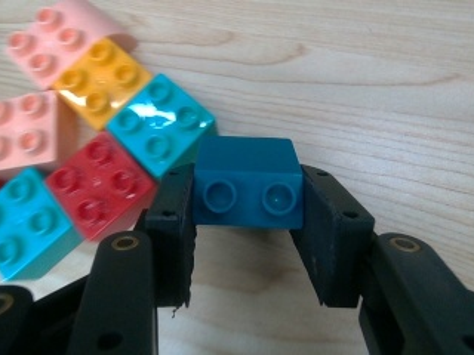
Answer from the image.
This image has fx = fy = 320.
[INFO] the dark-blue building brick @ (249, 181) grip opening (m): 0.030
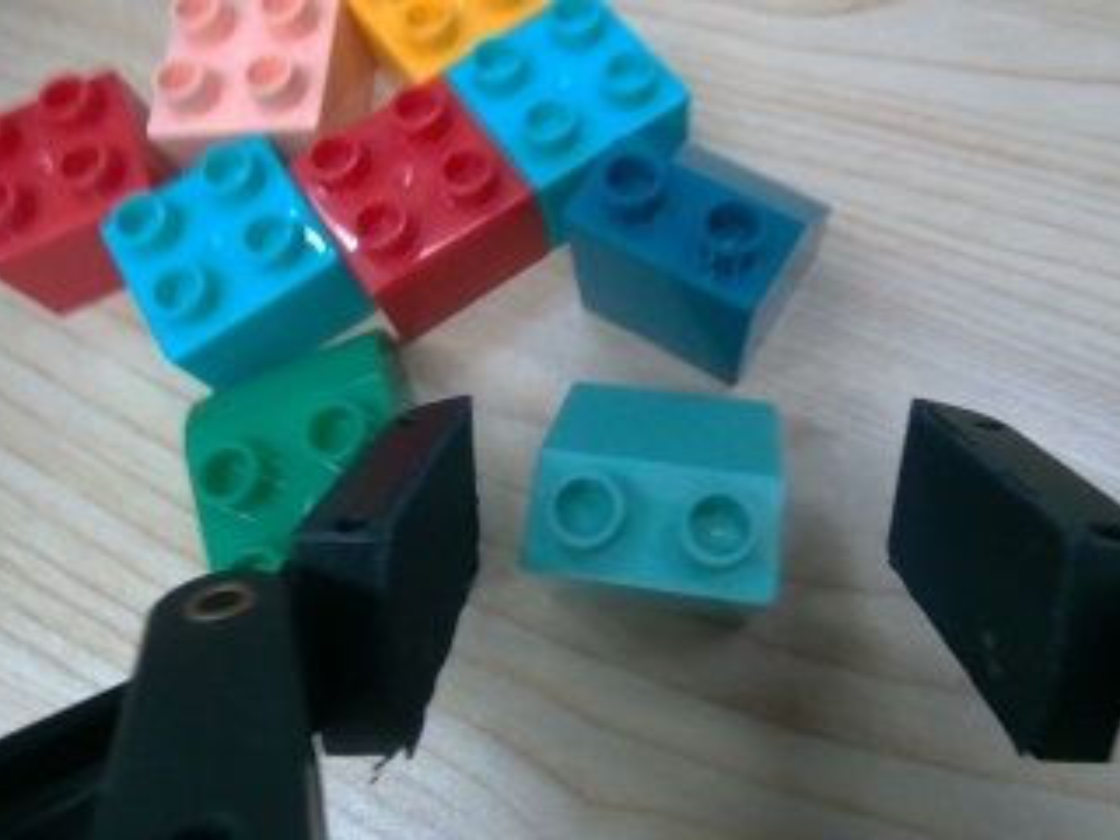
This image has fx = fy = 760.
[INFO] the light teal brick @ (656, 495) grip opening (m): 0.032
